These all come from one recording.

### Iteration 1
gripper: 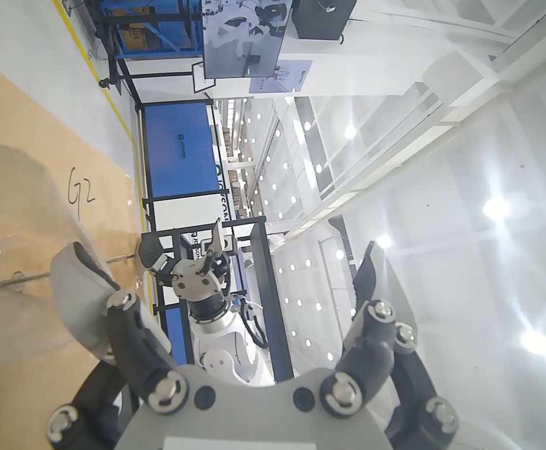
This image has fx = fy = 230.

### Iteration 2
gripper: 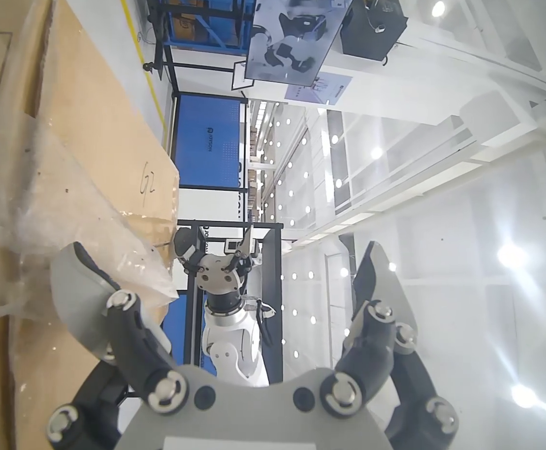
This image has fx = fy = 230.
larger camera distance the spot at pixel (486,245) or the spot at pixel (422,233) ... the spot at pixel (422,233)
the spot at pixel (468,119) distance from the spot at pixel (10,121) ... 532 centimeters
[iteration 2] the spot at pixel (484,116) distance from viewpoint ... 374 centimeters
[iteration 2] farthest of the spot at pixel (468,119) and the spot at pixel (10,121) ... the spot at pixel (468,119)
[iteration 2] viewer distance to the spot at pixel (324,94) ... 359 centimeters
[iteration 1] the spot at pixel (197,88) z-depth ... 287 centimeters
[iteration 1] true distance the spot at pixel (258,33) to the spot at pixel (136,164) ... 207 centimeters
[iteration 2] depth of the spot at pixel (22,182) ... 8 centimeters
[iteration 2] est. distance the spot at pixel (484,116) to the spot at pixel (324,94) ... 260 centimeters
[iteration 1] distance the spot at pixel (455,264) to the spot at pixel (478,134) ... 238 centimeters
